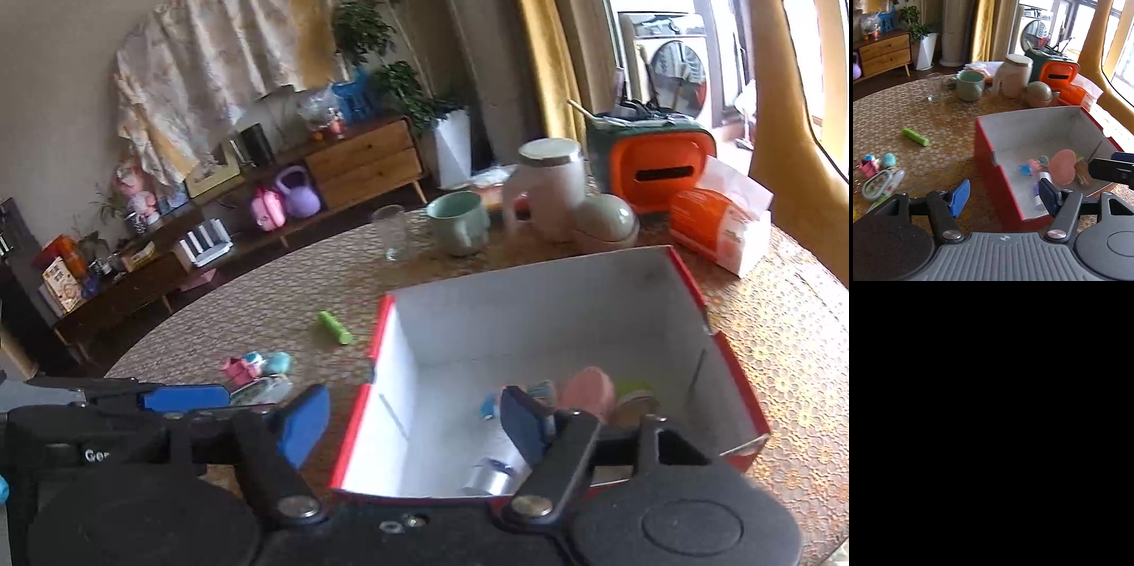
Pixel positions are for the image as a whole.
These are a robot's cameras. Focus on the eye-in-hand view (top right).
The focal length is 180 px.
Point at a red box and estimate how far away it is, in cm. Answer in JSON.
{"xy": [987, 168], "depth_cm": 31.3}
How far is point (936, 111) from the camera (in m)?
0.488
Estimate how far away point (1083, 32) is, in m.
2.364
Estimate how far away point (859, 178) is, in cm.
29.0
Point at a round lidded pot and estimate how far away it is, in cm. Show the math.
Position in the image: (1039, 93)
Opposite edges: (1023, 96), (1052, 93)
Span in pixels = √((1052 − 1023)² + (96 − 93)²) = 29 px
True span ≈ 9.2 cm
Depth = focal length × true span ÷ span in pixels = 180 × 9.2 ÷ 29 = 57.1 cm
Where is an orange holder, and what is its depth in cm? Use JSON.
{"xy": [1057, 74], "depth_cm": 60.3}
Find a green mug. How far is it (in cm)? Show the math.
Position in the image: (969, 84)
Opposite edges: (955, 85), (984, 87)
Span in pixels = √((984 − 955)² + (87 − 85)²) = 29 px
True span ≈ 8.6 cm
Depth = focal length × true span ÷ span in pixels = 180 × 8.6 ÷ 29 = 53.4 cm
